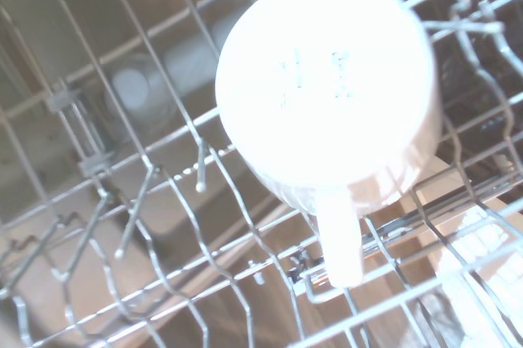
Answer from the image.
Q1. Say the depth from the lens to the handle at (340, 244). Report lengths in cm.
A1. approx. 25.8 centimetres

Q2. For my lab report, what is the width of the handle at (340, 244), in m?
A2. approx. 0.018 metres

